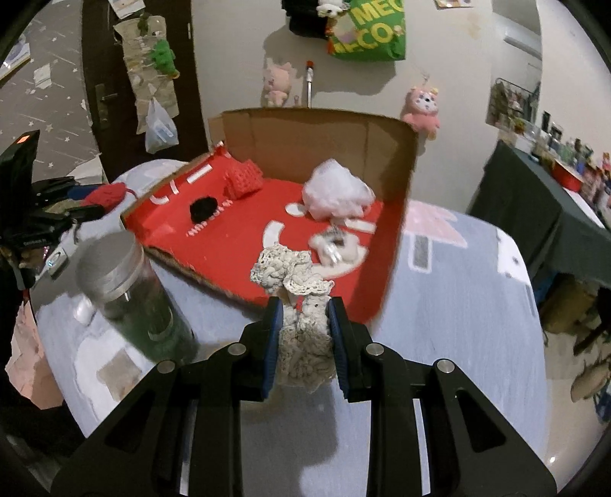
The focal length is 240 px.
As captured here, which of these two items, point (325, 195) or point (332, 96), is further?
point (332, 96)

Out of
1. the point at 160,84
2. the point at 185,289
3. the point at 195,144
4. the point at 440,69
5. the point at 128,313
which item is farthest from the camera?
the point at 195,144

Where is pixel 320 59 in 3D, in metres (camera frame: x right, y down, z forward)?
(0.082, -0.926, 0.910)

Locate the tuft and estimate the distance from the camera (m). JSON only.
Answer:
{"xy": [203, 208], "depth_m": 0.327}

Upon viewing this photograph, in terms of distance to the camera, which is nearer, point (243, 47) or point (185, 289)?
point (185, 289)

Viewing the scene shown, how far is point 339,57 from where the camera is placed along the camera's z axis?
77.9 cm

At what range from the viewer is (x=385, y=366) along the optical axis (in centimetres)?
6.6

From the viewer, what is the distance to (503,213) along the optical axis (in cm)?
70.3

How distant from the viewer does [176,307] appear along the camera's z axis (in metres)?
0.228

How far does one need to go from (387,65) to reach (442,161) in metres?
0.552

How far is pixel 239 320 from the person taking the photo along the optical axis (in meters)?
0.218

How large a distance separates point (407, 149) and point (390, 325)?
236mm

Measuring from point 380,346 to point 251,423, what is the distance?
0.468 ft

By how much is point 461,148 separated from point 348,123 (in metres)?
0.977

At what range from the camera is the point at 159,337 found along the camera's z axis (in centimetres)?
14.3

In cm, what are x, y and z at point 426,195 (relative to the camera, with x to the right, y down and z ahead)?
(67.5, -26.9, 115.3)

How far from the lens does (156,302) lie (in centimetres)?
14.1

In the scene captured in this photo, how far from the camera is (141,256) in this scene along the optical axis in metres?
0.129
